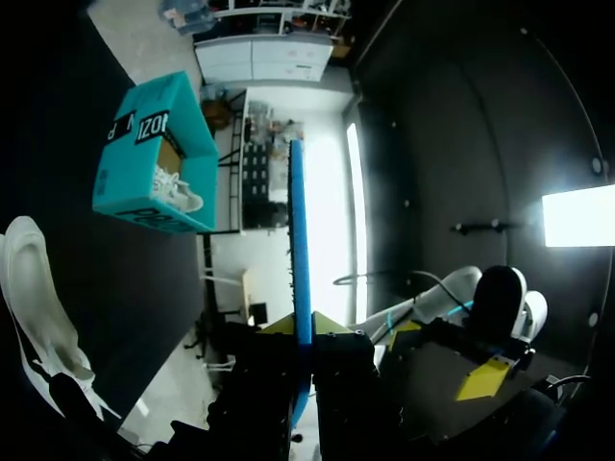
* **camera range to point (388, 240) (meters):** 3.12
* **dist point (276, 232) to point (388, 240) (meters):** 1.80
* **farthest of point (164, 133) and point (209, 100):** point (209, 100)
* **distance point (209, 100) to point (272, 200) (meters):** 1.90
